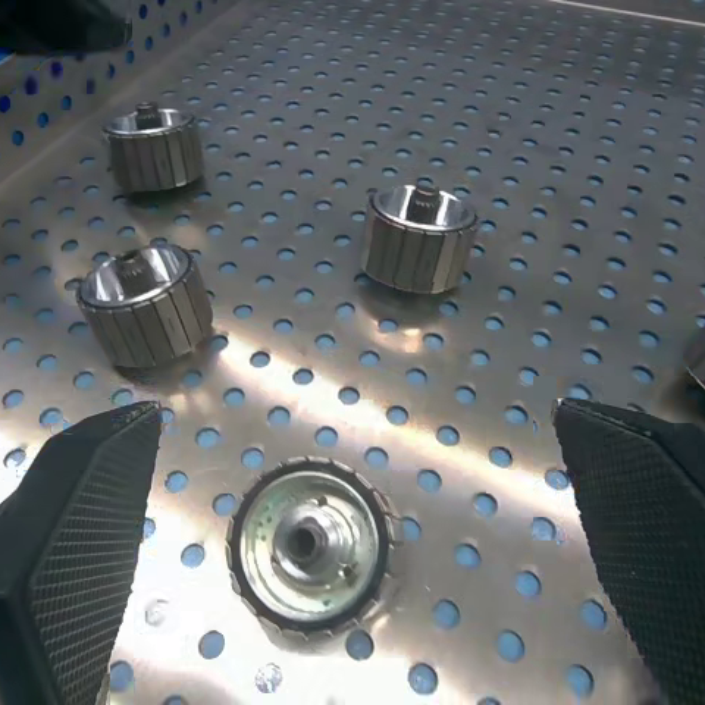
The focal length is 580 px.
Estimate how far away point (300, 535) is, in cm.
13.3
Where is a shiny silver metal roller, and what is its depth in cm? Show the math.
Location: (156, 154)
Edges: (110, 154), (198, 138)
Apparent size = √((198 − 110)² + (154 − 138)²) = 89 px
Real size ≈ 3.6 cm
Depth = focal length × real size / apparent size = 580 × 3.6 / 89 = 23.5 cm
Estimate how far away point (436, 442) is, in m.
0.173
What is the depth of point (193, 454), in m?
0.174
